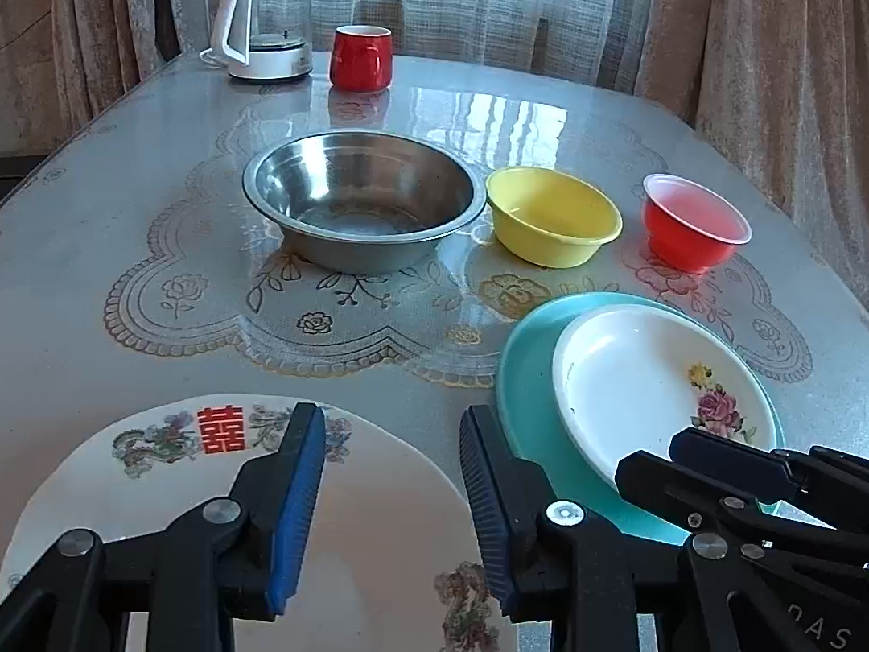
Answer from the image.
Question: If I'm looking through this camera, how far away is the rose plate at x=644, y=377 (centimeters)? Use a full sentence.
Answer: The distance between the lens and the rose plate at x=644, y=377 is 27.4 cm.

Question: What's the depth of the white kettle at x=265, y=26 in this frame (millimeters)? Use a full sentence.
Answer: From the viewpoint of this photo, the white kettle at x=265, y=26 is 639 mm away.

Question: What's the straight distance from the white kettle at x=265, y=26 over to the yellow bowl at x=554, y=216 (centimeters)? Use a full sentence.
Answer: The distance from the white kettle at x=265, y=26 to the yellow bowl at x=554, y=216 is 51.0 cm.

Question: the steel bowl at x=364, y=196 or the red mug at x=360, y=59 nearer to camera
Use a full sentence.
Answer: From the camera's viewpoint, the closer of the steel bowl at x=364, y=196 and the red mug at x=360, y=59 is the steel bowl.

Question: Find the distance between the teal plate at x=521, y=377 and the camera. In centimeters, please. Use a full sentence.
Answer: Seen from the camera, the teal plate at x=521, y=377 lies at a depth of 26.8 cm.

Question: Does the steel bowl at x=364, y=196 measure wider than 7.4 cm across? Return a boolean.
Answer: True

